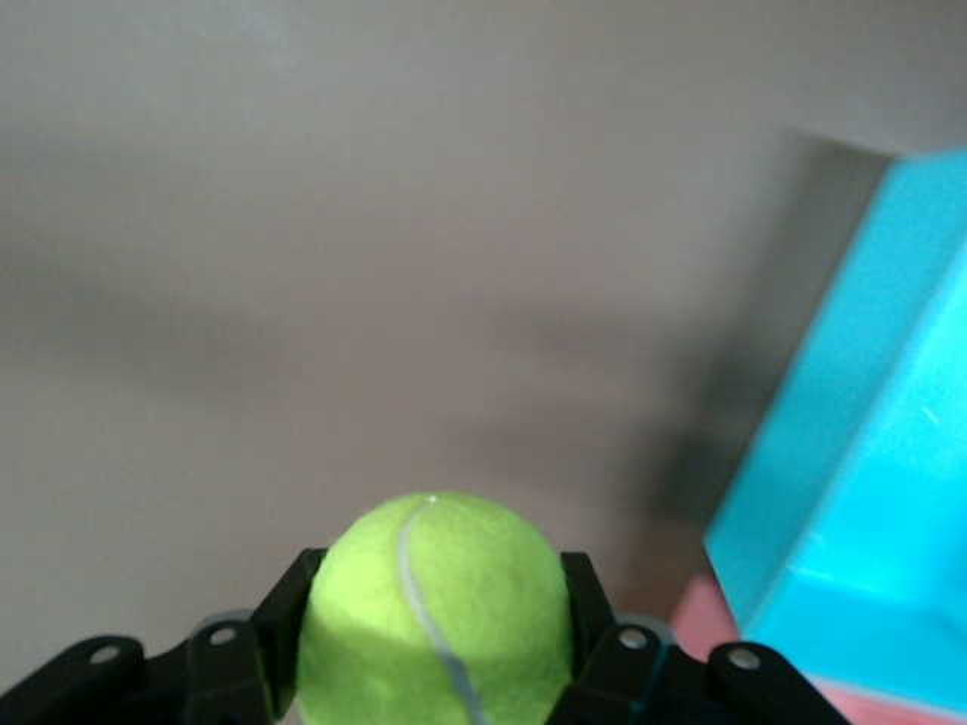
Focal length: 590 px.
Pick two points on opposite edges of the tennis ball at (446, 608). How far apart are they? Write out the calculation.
True size ≈ 6.0 cm
Edges: (307, 608), (568, 608)
Size in the image = 568 - 307 = 261 px
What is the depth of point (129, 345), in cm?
39.0
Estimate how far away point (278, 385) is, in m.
0.400
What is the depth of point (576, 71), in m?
0.341
